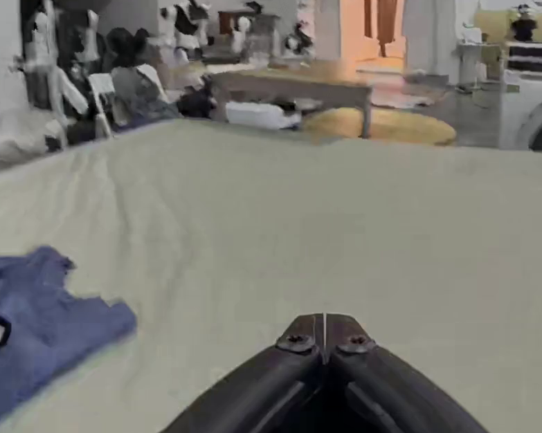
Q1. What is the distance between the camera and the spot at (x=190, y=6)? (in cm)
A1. 344.2 cm

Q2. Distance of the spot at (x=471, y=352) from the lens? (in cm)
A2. 33.7 cm

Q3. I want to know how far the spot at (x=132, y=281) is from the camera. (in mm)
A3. 494 mm

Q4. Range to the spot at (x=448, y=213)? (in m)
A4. 0.609 m

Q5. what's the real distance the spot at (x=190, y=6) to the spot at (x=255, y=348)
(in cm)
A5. 382.6 cm

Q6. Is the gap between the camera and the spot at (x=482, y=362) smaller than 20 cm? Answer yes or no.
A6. no

